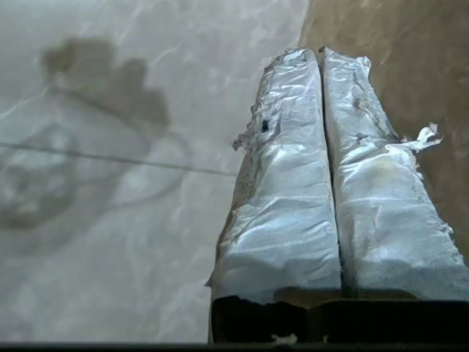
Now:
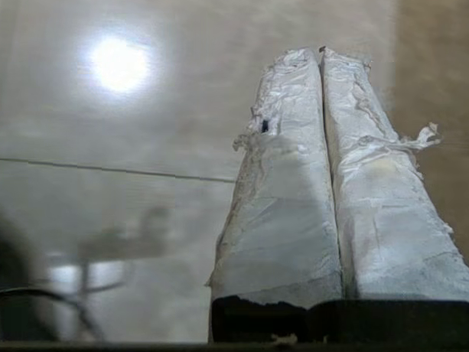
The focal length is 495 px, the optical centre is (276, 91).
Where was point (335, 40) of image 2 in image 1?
[243, 13]
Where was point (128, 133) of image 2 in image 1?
out of view
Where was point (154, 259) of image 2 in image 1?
[6, 231]
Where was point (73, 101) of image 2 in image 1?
out of view
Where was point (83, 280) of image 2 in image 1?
out of view
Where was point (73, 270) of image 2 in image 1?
out of view
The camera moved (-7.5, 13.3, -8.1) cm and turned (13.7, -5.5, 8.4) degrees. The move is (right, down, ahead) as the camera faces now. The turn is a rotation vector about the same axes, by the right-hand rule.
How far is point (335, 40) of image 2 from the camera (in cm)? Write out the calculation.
In image 1: (243, 13)
Lens distortion: small
Without the rotation = (243, 13) rotated by (-13.7, 5.5, -8.4) degrees = (288, 134)
Parallax in y = 134 - 40 = 94 px
Pixels from centre = 134 - 91 = 43 px
Depth = (focal length × move down - pixels from centre × move ahead) / parallax = (495 × 13.3 - 43 × (-8.1)) / 94 = (6583.5 - (-348.3)) / 94 = 6931.8 / 94 = 73.7 cm
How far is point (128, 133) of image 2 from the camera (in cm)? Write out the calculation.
In image 1: out of view, so can't triangulate
Depth ≈ 63.8 cm
